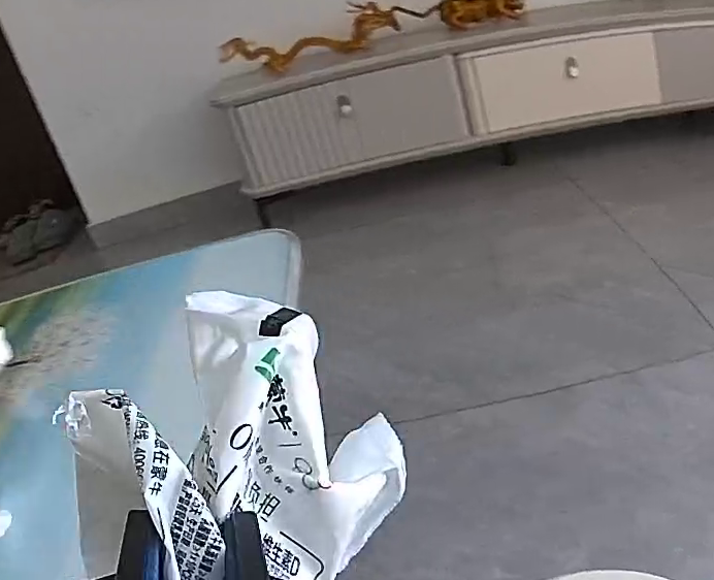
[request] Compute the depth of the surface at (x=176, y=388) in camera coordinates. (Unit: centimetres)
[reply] 36.1 cm
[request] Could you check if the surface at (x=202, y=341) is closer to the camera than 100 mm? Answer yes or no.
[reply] No
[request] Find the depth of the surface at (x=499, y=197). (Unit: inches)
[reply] 64.8 in
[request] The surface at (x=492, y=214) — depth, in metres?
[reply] 1.571 m
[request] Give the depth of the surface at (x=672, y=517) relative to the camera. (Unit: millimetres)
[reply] 712 mm
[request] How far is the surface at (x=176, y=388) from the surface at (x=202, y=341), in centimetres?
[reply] 22.8 cm
